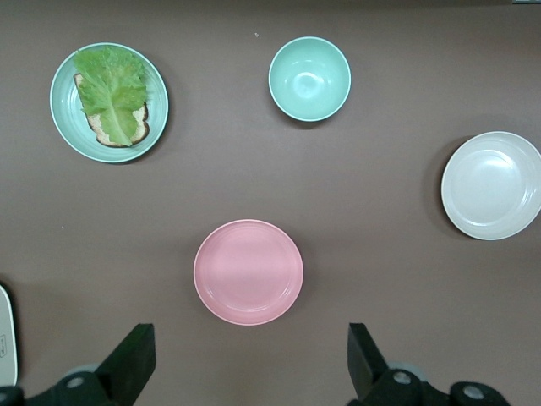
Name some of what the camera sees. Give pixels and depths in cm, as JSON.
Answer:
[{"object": "beige plate", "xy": [492, 185], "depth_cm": 59.6}, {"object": "pink plate", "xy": [247, 271], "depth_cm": 61.4}]

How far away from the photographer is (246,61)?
575 millimetres

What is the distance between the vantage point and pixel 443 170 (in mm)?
602

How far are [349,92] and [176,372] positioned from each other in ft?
2.040

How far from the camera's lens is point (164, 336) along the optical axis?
626 mm

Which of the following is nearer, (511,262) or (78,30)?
(78,30)

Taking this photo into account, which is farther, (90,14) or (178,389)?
(178,389)

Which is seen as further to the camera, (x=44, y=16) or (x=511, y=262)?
(x=511, y=262)

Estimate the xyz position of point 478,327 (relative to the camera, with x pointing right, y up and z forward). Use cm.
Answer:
(40.3, -23.7, 63.6)

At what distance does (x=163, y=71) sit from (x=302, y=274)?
1.433ft

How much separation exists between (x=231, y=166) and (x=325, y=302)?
31.3 cm

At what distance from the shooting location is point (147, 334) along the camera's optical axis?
14.2cm

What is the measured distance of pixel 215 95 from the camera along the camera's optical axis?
0.580m

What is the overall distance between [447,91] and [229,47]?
398mm

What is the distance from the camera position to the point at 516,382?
0.648 metres

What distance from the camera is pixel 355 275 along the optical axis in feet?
2.035

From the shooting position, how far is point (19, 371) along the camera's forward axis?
62.8cm

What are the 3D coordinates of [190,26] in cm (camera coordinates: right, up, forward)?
(-14.4, 31.4, 56.7)
